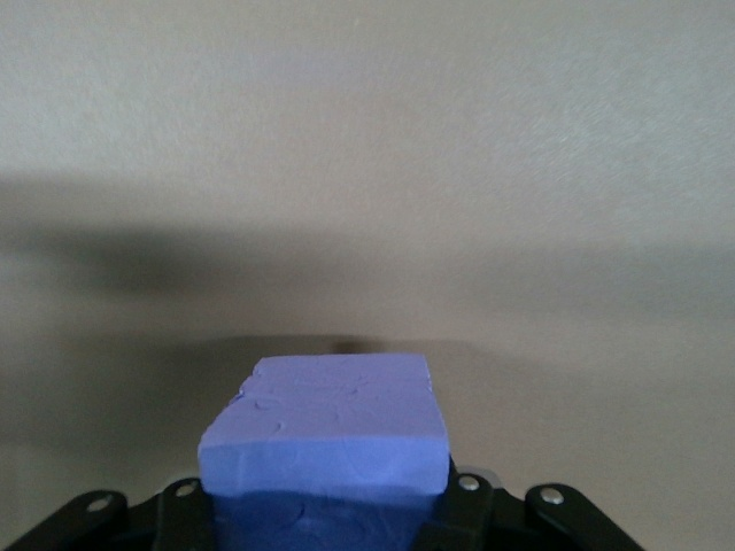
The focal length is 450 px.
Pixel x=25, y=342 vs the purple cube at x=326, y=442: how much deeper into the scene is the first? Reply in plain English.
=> Something like 10.7 cm.
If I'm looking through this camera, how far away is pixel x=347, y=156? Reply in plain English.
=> Roughly 18.7 cm.
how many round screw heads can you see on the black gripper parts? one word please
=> four
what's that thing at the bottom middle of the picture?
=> it's a bluish-purple block held between the gripper's black fingers.
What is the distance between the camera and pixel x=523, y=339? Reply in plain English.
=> Pixel x=523, y=339 sits about 19.6 cm away.
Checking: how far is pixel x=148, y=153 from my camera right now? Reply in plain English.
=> Its depth is about 19.2 cm.
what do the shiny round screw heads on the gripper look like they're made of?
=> some kind of silvery metal
